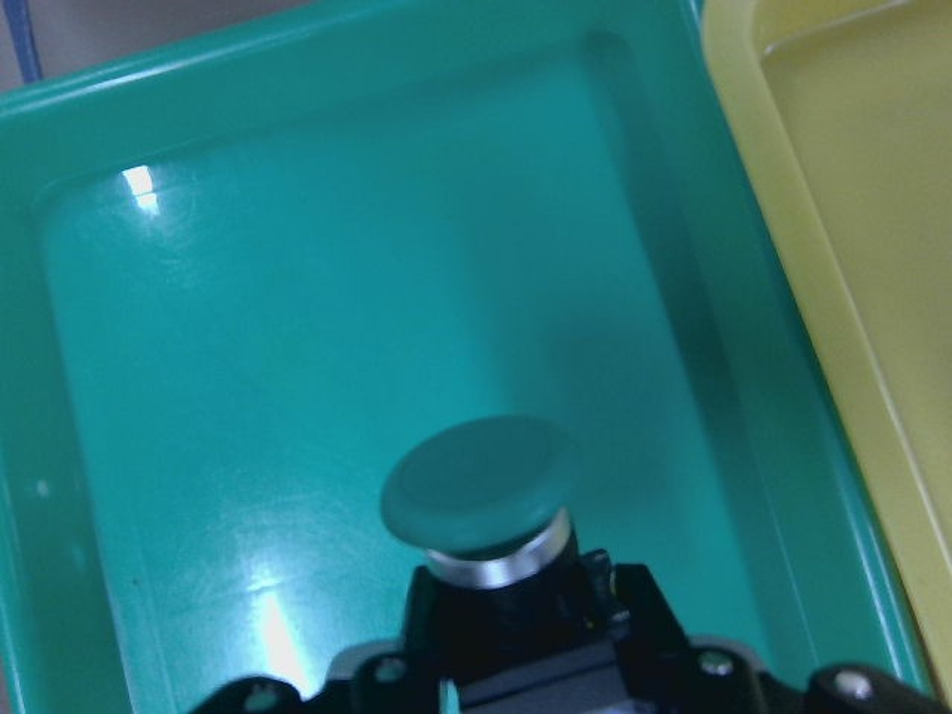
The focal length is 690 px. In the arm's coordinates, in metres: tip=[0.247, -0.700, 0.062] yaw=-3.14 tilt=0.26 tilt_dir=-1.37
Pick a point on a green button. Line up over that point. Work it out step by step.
Green button: pixel (484, 482)
Going straight down, the gripper lands at: (529, 606)
Error right in the image: about -0.009 m
Error up in the image: about 0.029 m
Image right, in the arm's axes = (cos(yaw), sin(yaw)) = (cos(-3.14), sin(-3.14)) = (-1.000, -0.002)
Image up, in the arm's axes = (-sin(yaw), cos(yaw)) = (0.002, -1.000)
Move = error right * image right + error up * image up = -0.009 * (-1.000, -0.002) + 0.029 * (0.002, -1.000) = (0.009, -0.029) m
New position = tip + move = (0.247, -0.700) + (0.009, -0.029) = (0.256, -0.729) m
Distance to move = sqrt(0.009^2 + (-0.029)^2) = 0.030 m
Already lined up (within 0.02 m)? 0.030 >= 0.02, so no
